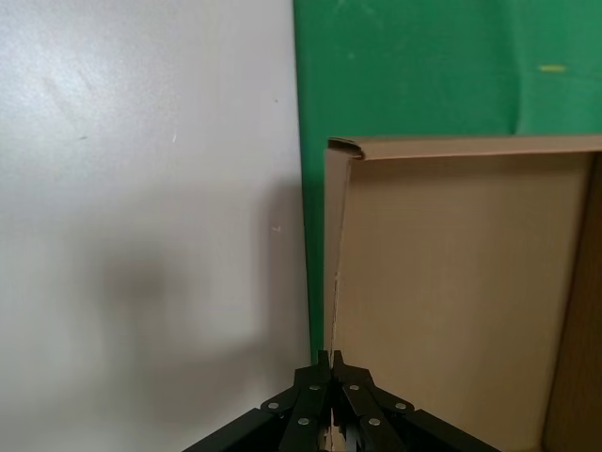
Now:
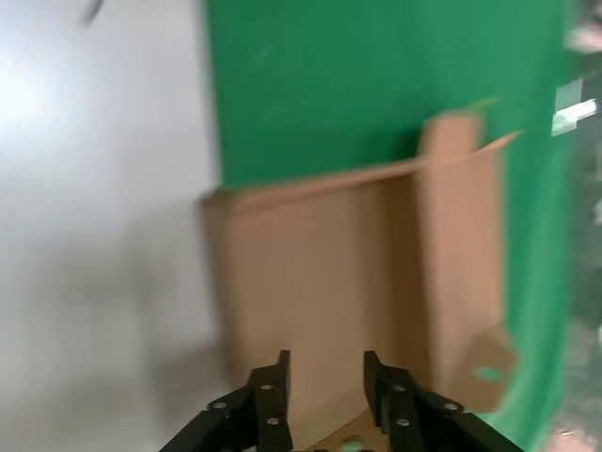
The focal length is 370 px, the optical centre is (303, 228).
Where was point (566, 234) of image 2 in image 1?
out of view
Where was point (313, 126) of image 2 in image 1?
[387, 72]
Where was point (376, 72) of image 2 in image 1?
[449, 25]
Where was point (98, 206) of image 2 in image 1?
[192, 126]
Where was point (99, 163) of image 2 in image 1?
[195, 85]
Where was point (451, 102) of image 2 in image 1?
[521, 63]
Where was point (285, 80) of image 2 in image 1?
[363, 24]
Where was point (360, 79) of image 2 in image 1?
[434, 30]
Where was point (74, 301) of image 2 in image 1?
[167, 214]
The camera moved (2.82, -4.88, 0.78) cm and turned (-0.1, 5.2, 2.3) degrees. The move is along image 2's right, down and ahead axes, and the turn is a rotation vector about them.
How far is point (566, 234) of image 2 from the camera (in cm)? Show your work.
Match in image 1: out of view, so can't triangulate
Depth by eye ≈ 60.4 cm
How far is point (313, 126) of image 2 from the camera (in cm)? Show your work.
Match in image 1: (387, 72)
Lens distortion: small
Without the rotation = (387, 72) rotated by (0.1, -5.2, -2.3) degrees = (346, 71)
Shift in y = 71 − 126 = -55 px
Pixels from centre = 71 − 228 = -157 px
Depth = (focal length × move down − pixels from centre × move ahead) / shift = (370 × (-4.88) − (-157) × 0.78) / (-55) = (-1805.6 − (-122.46)) / (-55) = -1683.14 / (-55) = 30.6 cm
